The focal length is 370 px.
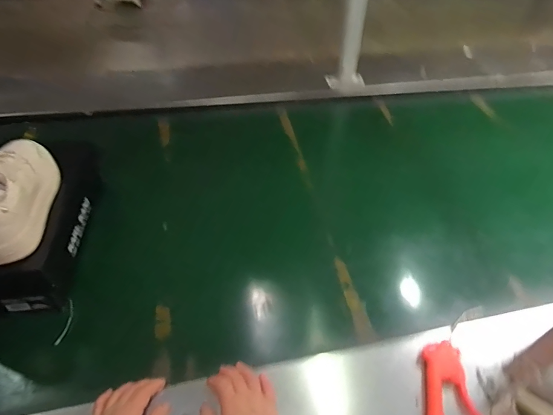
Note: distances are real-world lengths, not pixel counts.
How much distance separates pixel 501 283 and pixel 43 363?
79.1cm

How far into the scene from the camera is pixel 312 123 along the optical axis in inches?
40.91

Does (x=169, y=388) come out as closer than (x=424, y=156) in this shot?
Yes

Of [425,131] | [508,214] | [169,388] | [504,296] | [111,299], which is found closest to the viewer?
[169,388]

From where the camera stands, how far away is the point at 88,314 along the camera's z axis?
2.196 ft

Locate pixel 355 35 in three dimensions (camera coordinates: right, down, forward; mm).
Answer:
(212, -463, 988)

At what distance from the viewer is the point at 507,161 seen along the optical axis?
97.0 centimetres

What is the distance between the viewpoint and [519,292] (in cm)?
63.0

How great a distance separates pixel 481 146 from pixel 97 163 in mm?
956

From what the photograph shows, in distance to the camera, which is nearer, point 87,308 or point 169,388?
point 169,388

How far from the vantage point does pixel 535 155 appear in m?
0.963

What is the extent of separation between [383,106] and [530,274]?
2.055 feet

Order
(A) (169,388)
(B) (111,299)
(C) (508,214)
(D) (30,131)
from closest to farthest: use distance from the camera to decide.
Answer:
(A) (169,388) → (B) (111,299) → (C) (508,214) → (D) (30,131)

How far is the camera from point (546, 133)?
98.2cm

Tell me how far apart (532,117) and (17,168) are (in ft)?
3.957

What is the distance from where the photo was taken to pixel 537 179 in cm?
94.4

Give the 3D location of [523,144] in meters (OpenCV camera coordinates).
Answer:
(0.671, -0.170, 0.977)

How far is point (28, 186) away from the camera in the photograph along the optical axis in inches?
22.16

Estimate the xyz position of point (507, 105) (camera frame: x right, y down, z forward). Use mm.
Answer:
(672, -296, 1044)

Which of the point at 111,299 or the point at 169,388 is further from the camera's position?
the point at 111,299

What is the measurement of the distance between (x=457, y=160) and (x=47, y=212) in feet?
3.118

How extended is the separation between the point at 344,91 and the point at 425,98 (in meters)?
0.247

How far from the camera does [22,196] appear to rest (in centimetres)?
54.0
